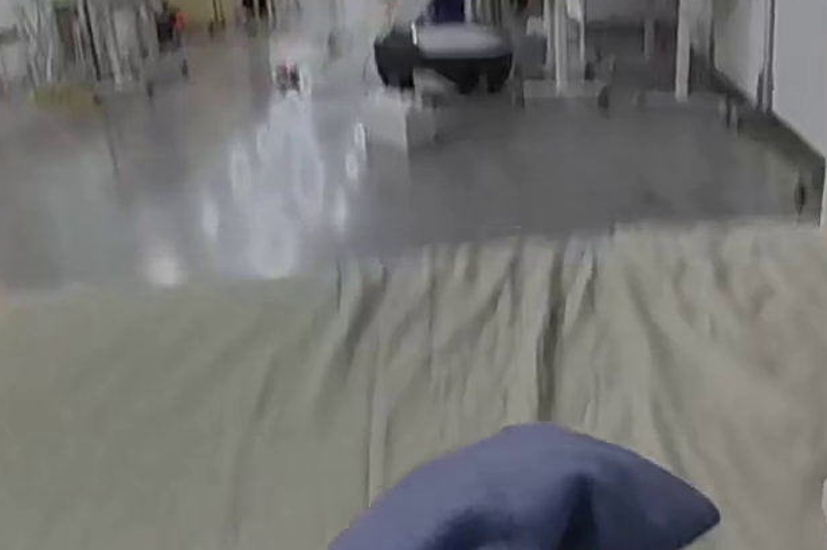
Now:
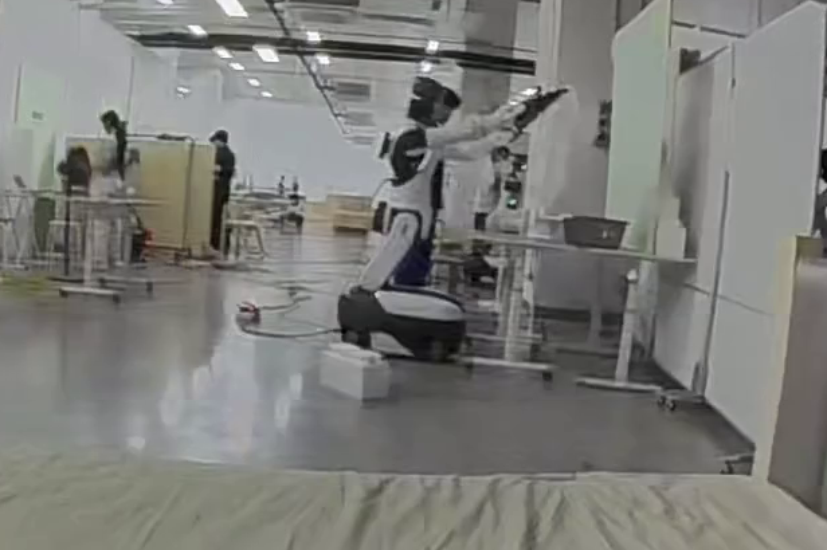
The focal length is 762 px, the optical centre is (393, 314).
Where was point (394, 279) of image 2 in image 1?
[428, 17]
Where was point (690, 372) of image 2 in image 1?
[755, 82]
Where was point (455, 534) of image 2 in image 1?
[464, 333]
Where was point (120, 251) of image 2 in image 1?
[148, 39]
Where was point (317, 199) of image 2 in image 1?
out of view
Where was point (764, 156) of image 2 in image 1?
out of view
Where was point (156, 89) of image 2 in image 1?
out of view
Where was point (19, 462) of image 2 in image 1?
out of view
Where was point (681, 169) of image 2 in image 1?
out of view
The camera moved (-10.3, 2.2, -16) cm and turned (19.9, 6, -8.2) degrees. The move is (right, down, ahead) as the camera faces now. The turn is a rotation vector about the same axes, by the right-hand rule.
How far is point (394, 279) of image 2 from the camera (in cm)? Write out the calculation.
Match in image 1: (428, 17)
Lens distortion: too large to triangulate
Depth by eye ≈ 427.3 cm
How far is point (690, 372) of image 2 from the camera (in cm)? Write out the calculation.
Match in image 1: (755, 82)
Lens distortion: too large to triangulate
Depth by eye ≈ 365.3 cm
